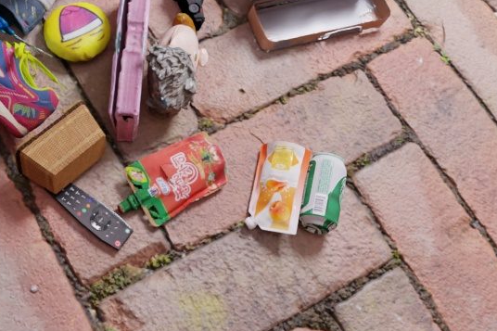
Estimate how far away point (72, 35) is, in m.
1.17
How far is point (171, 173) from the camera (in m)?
1.09
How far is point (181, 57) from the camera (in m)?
1.12
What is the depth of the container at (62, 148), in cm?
108.5
